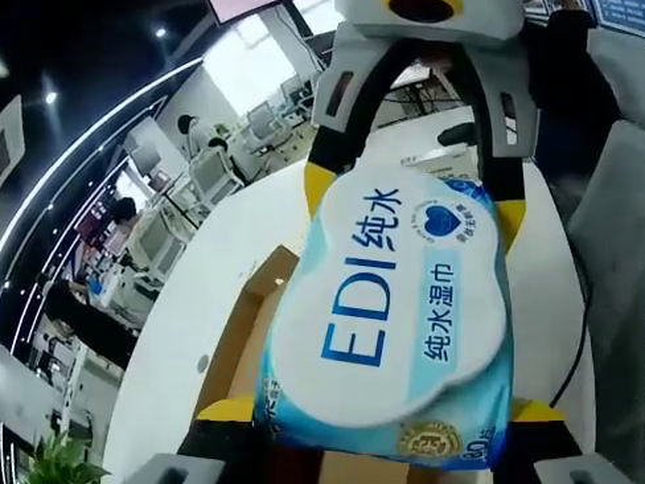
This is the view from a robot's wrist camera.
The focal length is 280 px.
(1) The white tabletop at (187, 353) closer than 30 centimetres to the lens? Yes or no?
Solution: No.
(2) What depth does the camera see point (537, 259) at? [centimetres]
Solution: ~25.0 centimetres.
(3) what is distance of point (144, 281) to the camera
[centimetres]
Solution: ~219.5 centimetres.
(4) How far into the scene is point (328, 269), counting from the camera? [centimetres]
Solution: ~9.3 centimetres.
